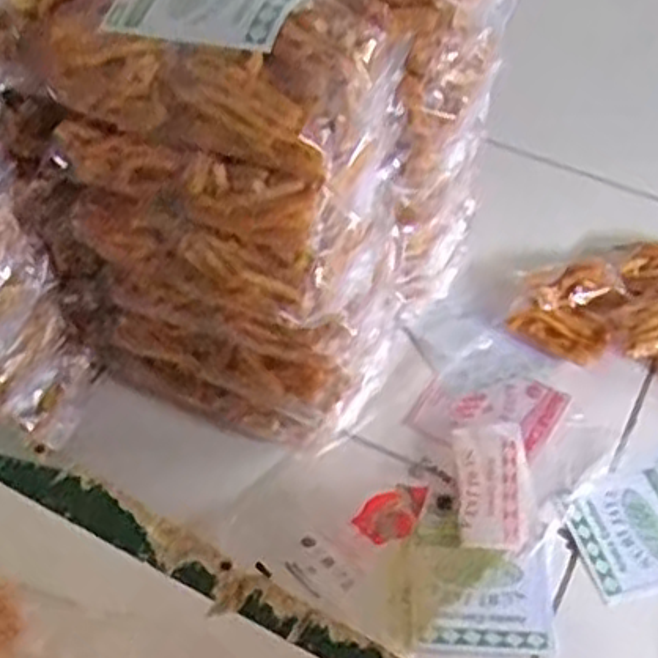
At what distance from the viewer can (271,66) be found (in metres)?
0.515

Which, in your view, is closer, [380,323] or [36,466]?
[36,466]

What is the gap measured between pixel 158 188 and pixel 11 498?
196mm

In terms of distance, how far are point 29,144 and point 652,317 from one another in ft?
1.667

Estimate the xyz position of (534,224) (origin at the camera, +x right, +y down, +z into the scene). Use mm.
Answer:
(227, -116, 1078)

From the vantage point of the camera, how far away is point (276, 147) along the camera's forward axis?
0.523 m

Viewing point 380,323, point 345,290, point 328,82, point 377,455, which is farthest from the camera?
point 377,455

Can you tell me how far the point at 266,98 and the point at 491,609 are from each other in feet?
1.229

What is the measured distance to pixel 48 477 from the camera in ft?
1.704

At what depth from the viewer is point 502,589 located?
671 millimetres

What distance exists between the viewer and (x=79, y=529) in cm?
49.9

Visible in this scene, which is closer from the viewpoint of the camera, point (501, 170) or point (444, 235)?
point (444, 235)

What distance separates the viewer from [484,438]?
0.738 m

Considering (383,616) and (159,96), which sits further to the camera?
(383,616)

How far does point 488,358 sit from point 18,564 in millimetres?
440

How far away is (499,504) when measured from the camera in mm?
706

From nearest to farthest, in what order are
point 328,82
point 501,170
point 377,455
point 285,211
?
point 328,82
point 285,211
point 377,455
point 501,170

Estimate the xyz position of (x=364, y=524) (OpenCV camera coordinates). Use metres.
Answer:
(0.025, 0.139, 0.693)

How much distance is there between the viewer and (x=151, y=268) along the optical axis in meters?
0.625

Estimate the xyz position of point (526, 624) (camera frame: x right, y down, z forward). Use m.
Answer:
(0.134, 0.200, 0.658)

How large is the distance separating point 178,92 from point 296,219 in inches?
3.75

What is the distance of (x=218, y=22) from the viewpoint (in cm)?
52.9

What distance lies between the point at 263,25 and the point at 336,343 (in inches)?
8.72
